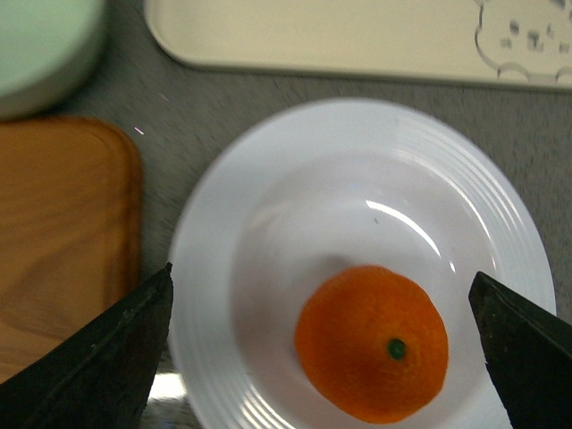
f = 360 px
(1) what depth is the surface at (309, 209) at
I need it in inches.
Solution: 8.8 inches
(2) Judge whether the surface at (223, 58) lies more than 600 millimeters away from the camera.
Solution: No
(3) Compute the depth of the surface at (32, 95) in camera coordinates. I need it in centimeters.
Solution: 17.6 centimeters
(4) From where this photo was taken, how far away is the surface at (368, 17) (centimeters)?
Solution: 28.7 centimeters
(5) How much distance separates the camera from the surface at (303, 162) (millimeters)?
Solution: 214 millimeters
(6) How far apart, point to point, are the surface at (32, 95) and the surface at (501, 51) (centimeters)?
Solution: 34.2 centimeters
